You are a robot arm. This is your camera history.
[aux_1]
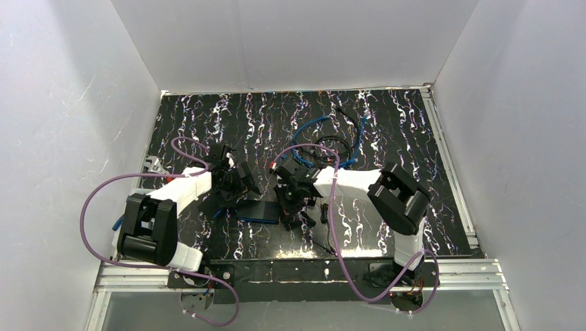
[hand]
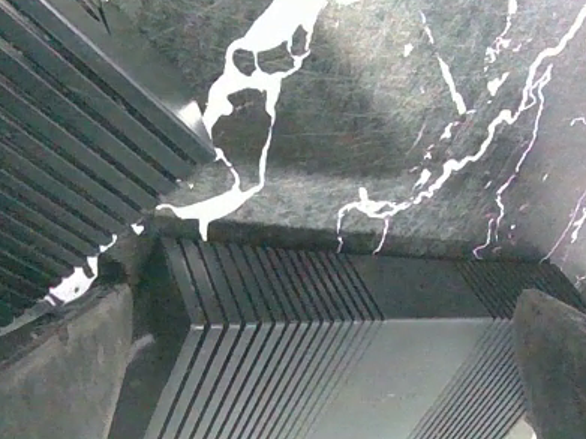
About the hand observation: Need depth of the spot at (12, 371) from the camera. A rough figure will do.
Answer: 0.10 meters
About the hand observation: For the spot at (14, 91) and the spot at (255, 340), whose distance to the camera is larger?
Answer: the spot at (255, 340)
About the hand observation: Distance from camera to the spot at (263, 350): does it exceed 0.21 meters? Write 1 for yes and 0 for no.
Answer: 0
